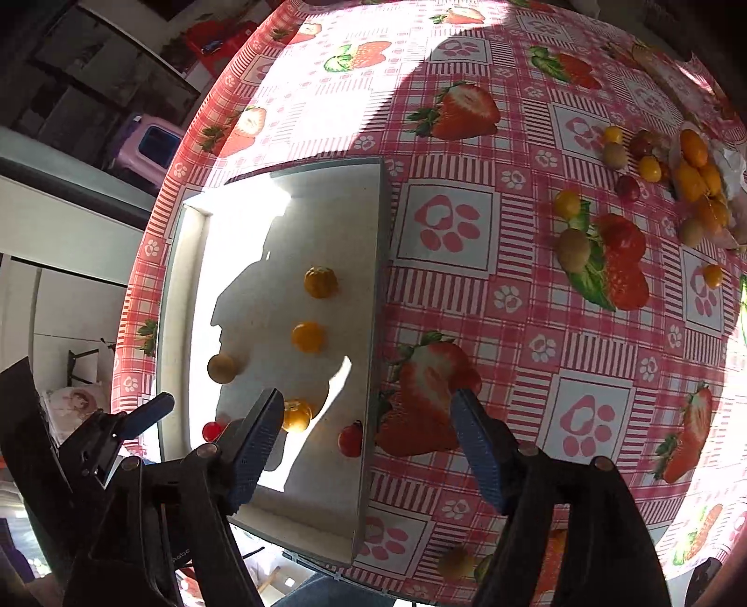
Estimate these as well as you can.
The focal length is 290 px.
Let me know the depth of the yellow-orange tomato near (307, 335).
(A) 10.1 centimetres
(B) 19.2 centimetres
(B) 19.2 centimetres

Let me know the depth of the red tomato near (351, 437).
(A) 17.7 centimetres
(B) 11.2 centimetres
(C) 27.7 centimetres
(A) 17.7 centimetres

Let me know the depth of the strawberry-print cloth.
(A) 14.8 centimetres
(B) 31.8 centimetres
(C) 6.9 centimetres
(A) 14.8 centimetres

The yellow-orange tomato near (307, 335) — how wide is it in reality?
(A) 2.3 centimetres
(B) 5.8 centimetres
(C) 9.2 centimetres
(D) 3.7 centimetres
(A) 2.3 centimetres

